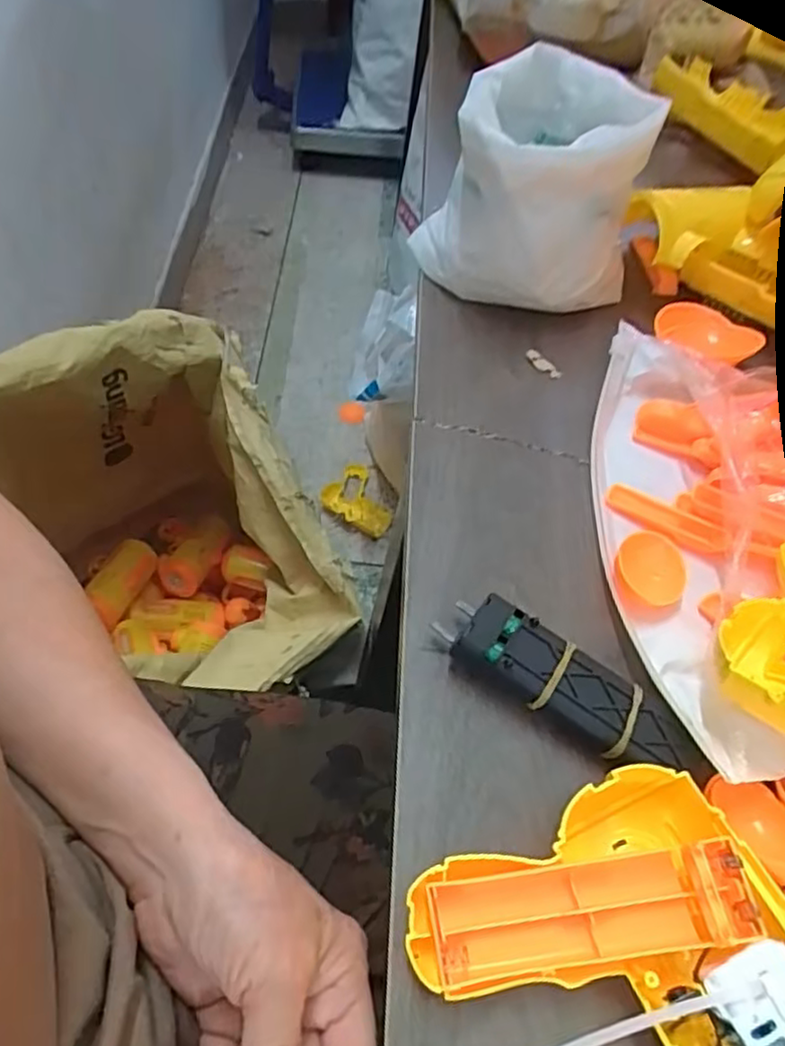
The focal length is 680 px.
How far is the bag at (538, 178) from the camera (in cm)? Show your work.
Opposite edges: (560, 47), (495, 305)
Physical span ≈ 16.3 cm
Span in pixels = √((560 - 495)² + (305 - 47)²) = 266 px
Distance = focal length · physical span / span in pixels = 680 · 16.3 / 266 = 41.7 cm
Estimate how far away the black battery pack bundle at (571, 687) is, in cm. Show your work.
Opposite edges: (457, 610), (709, 776)
Physical span ≈ 13.0 cm
Span in pixels = √((709 - 457)² + (776 - 610)²) = 302 px
Distance = focal length · physical span / span in pixels = 680 · 13.0 / 302 = 29.3 cm
